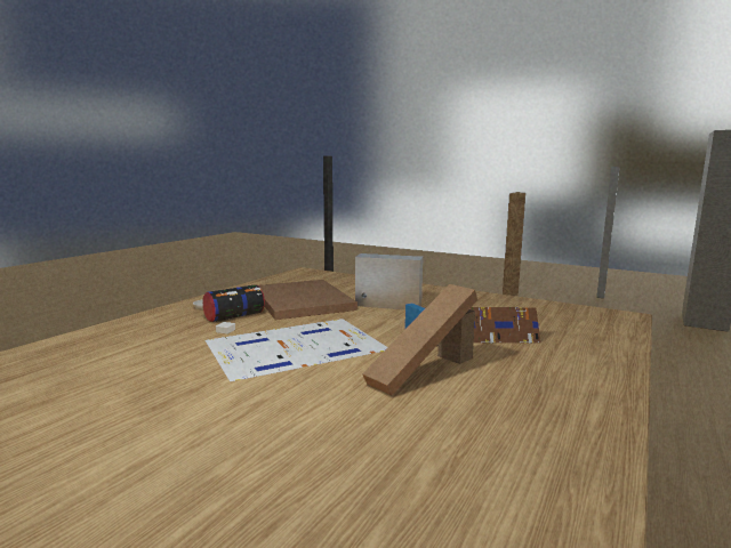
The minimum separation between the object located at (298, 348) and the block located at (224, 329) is 1.5 cm.
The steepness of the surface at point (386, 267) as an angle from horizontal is 90°.
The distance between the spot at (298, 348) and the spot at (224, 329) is 17.9 cm.
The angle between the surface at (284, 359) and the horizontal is 0°.
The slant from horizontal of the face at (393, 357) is 27°.
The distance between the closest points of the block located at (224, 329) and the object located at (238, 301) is 3.3 cm.
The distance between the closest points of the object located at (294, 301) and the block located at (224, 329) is 9.7 cm.
